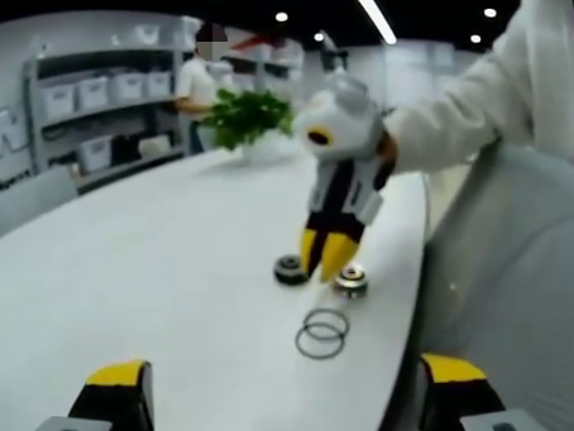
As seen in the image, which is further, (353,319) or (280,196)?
(280,196)

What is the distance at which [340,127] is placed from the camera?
230mm

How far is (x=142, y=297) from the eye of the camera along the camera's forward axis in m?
0.288

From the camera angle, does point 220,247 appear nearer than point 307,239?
No

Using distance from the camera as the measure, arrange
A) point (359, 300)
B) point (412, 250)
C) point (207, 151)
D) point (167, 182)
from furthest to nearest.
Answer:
point (207, 151) → point (167, 182) → point (412, 250) → point (359, 300)

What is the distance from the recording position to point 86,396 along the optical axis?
5.8cm

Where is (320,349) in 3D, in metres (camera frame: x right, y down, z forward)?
(0.031, 0.118, 0.215)

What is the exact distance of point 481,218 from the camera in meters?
0.265

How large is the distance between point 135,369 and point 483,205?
36.6cm

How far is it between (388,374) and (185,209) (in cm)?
53.2

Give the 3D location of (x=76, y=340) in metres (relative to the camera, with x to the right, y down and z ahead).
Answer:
(-0.239, 0.136, 0.209)

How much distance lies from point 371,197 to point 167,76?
2590mm

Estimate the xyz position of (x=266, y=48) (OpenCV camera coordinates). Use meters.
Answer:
(-0.274, -2.434, 3.355)

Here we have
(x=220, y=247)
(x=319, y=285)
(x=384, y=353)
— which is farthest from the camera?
(x=220, y=247)

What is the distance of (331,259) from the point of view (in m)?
0.243

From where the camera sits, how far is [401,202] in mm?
543

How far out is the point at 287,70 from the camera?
422.4cm

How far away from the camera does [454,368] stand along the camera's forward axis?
7.9cm

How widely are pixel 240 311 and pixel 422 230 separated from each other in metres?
0.329

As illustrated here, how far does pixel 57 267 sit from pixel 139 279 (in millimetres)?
228

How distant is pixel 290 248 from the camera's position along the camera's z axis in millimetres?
389

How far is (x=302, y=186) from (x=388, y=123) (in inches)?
15.87

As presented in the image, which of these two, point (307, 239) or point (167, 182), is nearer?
point (307, 239)
